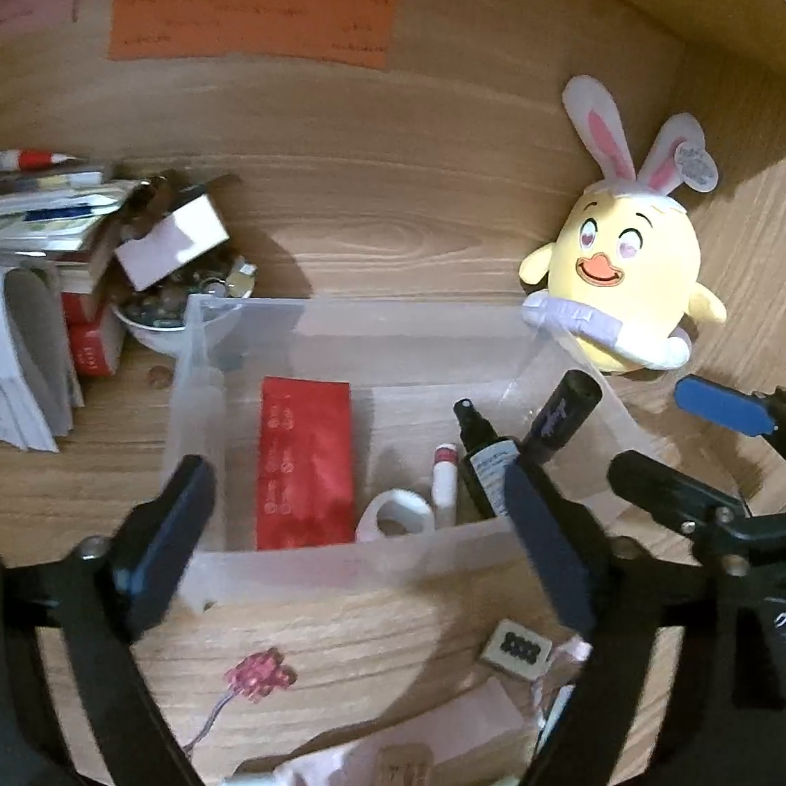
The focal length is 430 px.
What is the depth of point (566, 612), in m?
0.066
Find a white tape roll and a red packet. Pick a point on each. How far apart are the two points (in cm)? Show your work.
White tape roll: pixel (400, 507), depth ≈ 22.1 cm
Red packet: pixel (304, 476), depth ≈ 23.1 cm
Difference in the image plane ≈ 5.5 cm
Depth difference = 23.1 - 22.1 = 1.0 cm
Total distance = sqrt(difference in the image plane^2 + depth difference^2) = sqrt(5.5^2 + 1.0^2) = 5.6 cm
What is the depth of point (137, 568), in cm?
6.6
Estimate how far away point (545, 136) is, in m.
0.340
